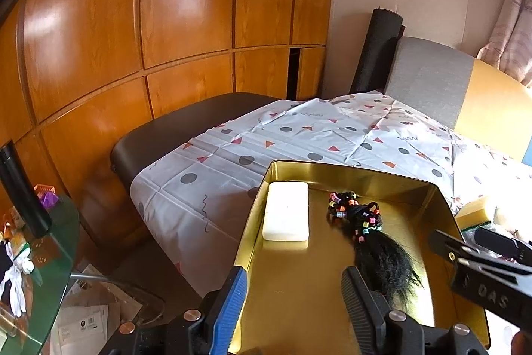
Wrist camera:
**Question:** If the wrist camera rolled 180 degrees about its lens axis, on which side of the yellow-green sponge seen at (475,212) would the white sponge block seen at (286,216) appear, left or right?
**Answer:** Right

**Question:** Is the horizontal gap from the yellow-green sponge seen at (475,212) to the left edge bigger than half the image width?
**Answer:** Yes

